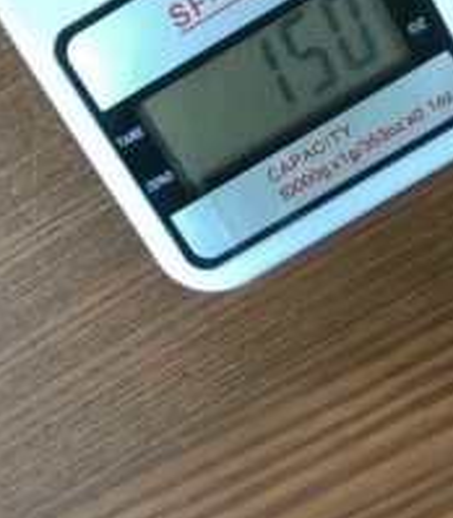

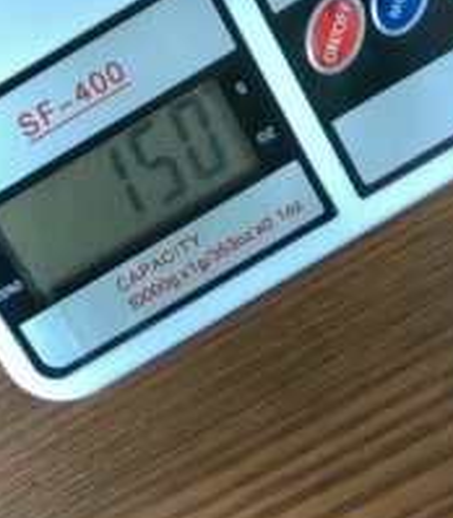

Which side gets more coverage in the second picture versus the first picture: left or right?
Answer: Right.
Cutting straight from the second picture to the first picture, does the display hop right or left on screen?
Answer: Right.
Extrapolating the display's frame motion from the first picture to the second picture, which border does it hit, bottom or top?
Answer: Bottom.
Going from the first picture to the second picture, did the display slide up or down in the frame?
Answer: Down.
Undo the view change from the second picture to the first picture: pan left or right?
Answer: Right.
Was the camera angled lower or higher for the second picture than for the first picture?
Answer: Higher.
